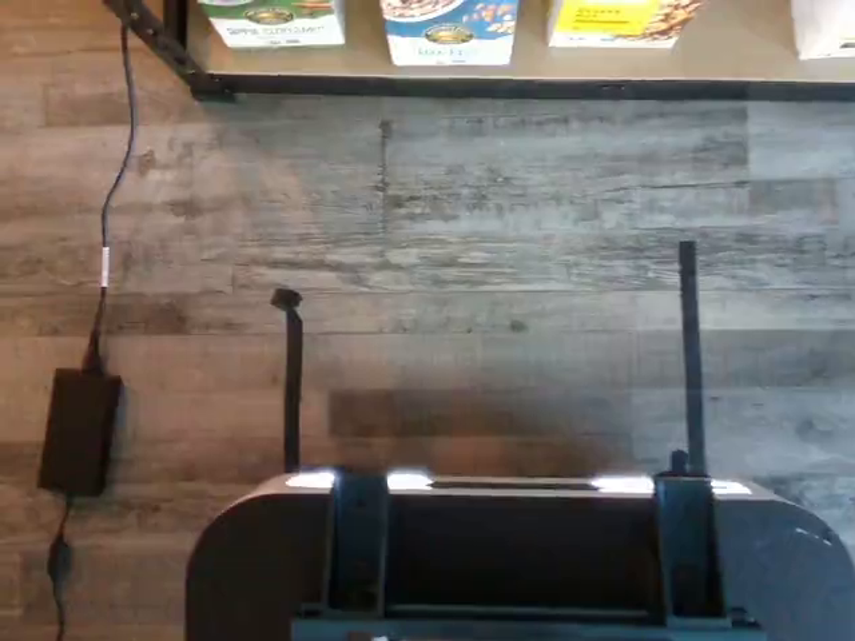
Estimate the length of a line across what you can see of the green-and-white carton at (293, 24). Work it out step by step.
True size ≈ 12.7 cm
Edge pixels: (213, 24), (342, 24)
Size in pixels = 342 - 213 = 129 px
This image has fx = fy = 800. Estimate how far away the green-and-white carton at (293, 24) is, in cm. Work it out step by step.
Depth = focal length × true size / size in pixels = 800 × 12.7 / 129 = 78.8 cm
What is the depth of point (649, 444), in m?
0.927
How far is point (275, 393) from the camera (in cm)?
94.7
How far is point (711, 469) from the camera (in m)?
0.924
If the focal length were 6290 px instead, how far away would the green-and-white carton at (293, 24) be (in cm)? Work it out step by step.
Depth = focal length × true size / size in pixels = 6290 × 12.7 / 129 = 619.2 cm
